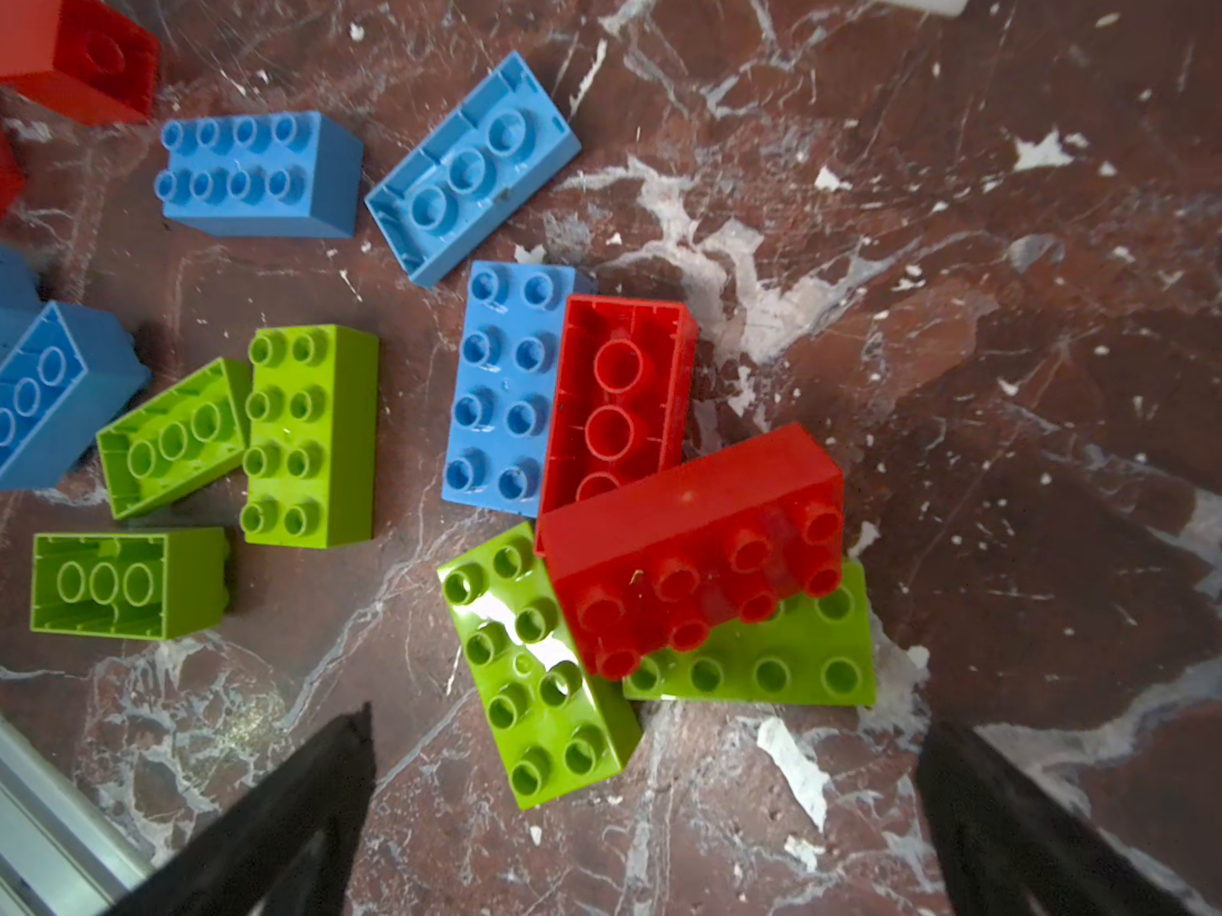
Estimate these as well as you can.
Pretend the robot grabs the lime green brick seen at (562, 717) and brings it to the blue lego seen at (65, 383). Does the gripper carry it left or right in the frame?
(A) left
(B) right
(A)

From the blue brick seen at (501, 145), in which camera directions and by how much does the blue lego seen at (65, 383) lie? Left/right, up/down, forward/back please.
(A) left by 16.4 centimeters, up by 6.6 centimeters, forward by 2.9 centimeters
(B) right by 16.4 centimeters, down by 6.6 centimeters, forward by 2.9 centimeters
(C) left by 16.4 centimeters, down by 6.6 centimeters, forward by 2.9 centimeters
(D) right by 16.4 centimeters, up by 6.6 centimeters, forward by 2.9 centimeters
(C)

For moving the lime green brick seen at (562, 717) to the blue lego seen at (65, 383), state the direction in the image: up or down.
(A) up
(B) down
(A)

